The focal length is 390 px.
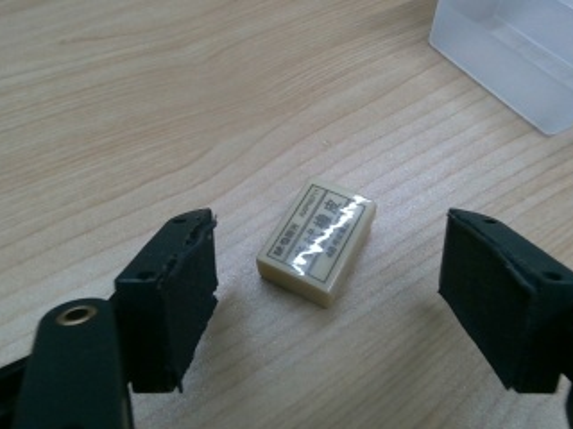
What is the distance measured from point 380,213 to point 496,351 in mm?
59

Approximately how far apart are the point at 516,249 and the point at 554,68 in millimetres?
131

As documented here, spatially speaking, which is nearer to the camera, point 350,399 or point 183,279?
point 183,279

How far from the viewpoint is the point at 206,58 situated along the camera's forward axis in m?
0.171

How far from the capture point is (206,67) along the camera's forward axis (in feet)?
0.551

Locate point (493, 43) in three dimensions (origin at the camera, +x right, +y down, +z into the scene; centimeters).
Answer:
(7.8, -6.5, 14.5)

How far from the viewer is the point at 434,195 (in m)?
0.129

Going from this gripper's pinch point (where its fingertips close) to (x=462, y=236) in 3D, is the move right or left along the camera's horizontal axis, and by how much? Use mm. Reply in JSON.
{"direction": "right", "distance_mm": 28}

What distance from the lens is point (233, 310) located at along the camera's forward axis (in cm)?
11.0

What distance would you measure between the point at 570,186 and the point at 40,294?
0.566ft

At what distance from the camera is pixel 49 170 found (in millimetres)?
139

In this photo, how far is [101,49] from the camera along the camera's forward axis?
0.577 feet

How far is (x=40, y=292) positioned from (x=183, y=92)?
91 millimetres

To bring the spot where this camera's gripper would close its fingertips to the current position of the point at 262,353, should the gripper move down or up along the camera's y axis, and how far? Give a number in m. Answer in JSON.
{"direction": "down", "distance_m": 0.030}

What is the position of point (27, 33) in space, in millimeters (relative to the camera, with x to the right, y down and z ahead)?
(-122, -86, 184)

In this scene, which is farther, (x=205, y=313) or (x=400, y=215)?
(x=400, y=215)

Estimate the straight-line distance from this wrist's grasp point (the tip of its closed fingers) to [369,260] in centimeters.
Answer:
1.6

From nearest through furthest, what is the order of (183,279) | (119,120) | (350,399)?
1. (183,279)
2. (350,399)
3. (119,120)

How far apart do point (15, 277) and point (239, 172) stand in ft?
0.249

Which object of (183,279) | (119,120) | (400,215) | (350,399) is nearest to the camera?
(183,279)

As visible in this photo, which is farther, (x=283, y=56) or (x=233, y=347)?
(x=283, y=56)

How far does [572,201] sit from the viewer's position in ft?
0.416

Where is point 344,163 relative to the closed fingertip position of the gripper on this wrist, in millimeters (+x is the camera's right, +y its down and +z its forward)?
(9, -26, 24)

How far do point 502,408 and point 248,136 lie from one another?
115 mm

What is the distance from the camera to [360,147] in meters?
0.141

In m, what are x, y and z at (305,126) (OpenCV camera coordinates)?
(0.007, -0.034, 0.148)

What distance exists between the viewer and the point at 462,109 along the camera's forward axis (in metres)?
0.151
